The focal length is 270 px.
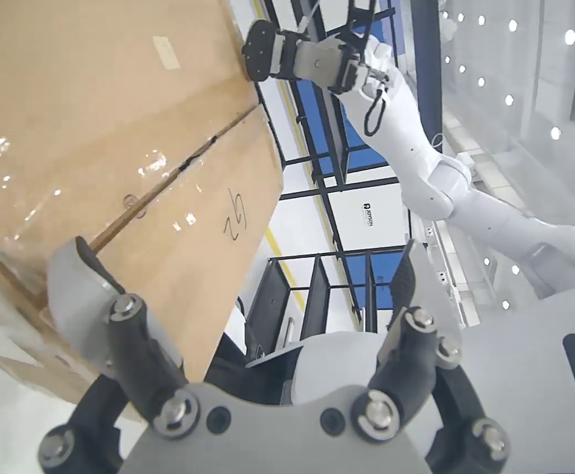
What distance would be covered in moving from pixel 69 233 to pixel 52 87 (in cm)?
6.2

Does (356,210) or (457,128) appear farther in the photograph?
(457,128)

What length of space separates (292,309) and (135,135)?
223.5 cm

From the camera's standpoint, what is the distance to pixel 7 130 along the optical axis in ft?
0.282

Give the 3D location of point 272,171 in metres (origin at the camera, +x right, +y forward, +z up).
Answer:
(-0.019, 0.338, 0.083)

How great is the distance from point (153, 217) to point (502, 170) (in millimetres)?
5523

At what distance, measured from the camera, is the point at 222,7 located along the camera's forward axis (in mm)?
247

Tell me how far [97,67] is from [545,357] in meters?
0.549

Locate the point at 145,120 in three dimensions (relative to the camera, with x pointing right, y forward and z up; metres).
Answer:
(-0.083, 0.149, 0.068)

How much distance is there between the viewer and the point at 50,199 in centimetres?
10.0

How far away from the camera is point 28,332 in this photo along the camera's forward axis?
4.06 inches

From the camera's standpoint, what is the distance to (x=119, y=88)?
13.4cm

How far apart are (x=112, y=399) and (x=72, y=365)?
6.7 centimetres

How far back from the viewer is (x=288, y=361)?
0.725m

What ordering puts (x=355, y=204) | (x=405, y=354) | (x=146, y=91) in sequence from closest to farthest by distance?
(x=405, y=354) → (x=146, y=91) → (x=355, y=204)

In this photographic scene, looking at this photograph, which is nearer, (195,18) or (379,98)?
(195,18)

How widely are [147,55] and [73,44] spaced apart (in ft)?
0.170

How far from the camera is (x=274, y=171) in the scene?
34.6cm

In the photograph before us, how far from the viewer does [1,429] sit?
17.9 cm

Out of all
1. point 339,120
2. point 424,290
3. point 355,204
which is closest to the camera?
point 424,290

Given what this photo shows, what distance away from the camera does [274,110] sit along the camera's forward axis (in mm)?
2658

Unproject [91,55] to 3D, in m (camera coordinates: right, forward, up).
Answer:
(-0.096, 0.119, 0.089)

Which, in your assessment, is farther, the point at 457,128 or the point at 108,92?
the point at 457,128
